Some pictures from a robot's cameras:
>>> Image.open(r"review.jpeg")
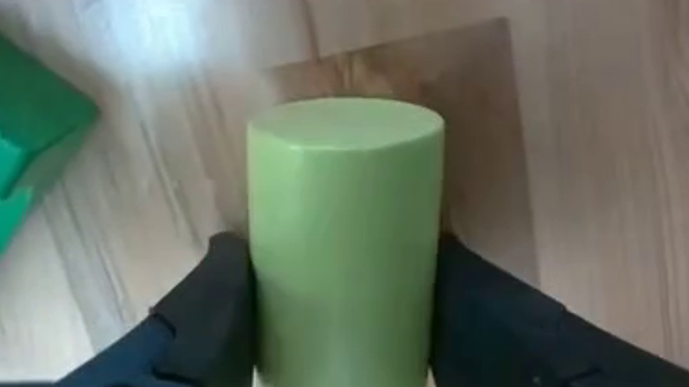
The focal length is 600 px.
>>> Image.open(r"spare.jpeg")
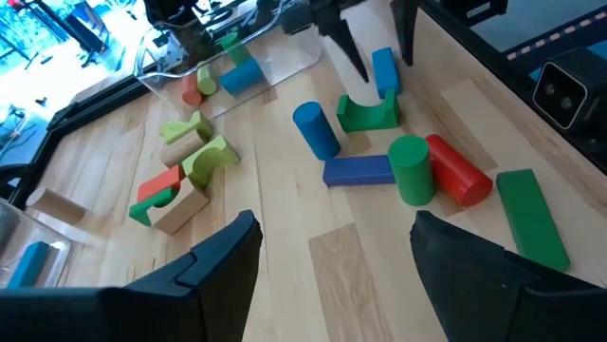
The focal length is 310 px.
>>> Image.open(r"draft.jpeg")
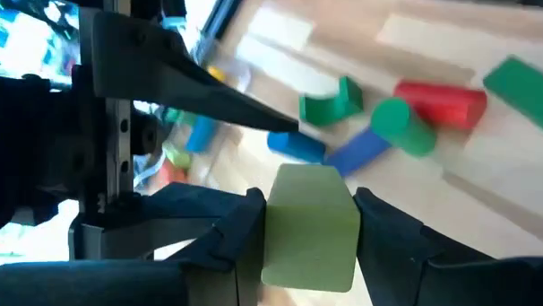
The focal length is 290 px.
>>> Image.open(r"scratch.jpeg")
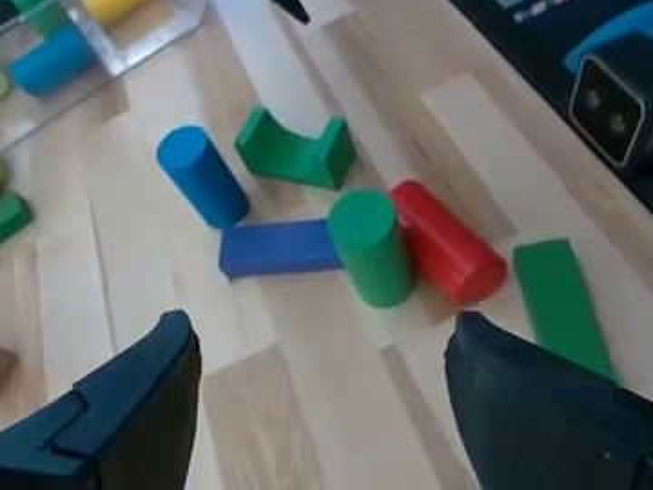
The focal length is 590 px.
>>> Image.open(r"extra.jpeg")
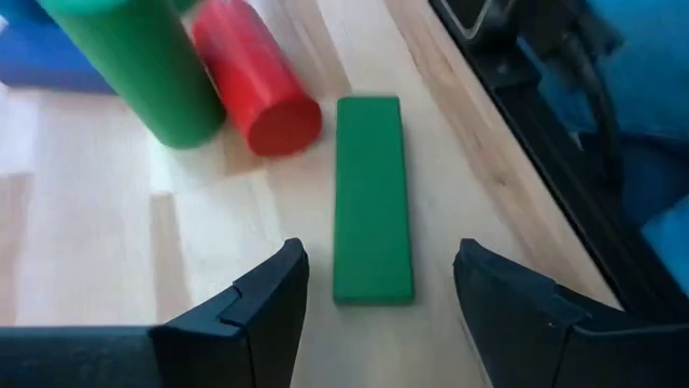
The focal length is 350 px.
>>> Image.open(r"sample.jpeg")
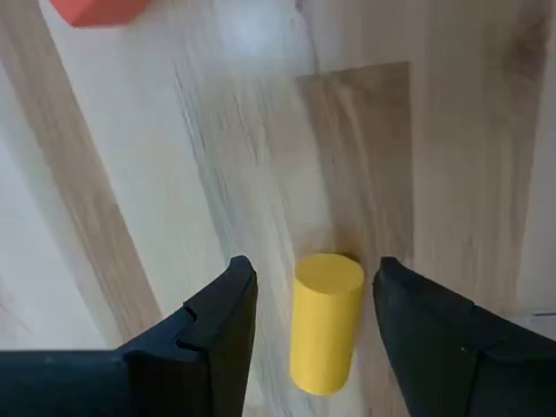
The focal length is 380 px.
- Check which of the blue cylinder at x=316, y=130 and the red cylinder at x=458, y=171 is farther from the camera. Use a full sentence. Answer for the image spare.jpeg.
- Between the blue cylinder at x=316, y=130 and the red cylinder at x=458, y=171, the more distant from the lens is the blue cylinder.
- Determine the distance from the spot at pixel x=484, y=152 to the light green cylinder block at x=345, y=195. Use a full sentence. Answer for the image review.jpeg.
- The distance from the spot at pixel x=484, y=152 to the light green cylinder block at x=345, y=195 is 35 mm.
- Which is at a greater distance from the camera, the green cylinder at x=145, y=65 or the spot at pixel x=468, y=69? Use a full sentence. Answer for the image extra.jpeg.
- Looking at the green cylinder at x=145, y=65 and the spot at pixel x=468, y=69, the one further back is the spot at pixel x=468, y=69.
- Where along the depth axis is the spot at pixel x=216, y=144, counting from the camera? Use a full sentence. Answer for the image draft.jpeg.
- The depth of the spot at pixel x=216, y=144 is 470 mm.
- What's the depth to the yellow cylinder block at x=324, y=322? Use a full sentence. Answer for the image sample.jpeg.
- Relative to the camera, the yellow cylinder block at x=324, y=322 sits at a depth of 148 mm.
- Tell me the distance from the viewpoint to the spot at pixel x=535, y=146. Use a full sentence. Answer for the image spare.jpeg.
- Looking through the camera, the spot at pixel x=535, y=146 is about 251 mm away.
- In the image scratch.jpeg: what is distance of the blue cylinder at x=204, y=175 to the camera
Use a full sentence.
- In camera coordinates, the blue cylinder at x=204, y=175 has a depth of 302 mm.
